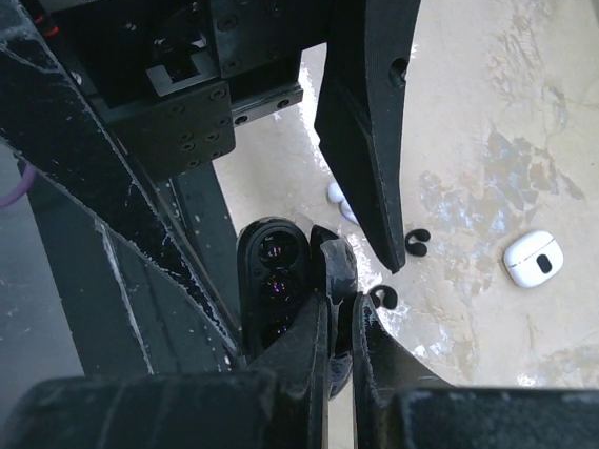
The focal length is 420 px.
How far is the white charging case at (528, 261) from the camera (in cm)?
39.8
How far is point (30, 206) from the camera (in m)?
0.34
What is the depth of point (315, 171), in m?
0.38
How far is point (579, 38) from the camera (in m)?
0.43
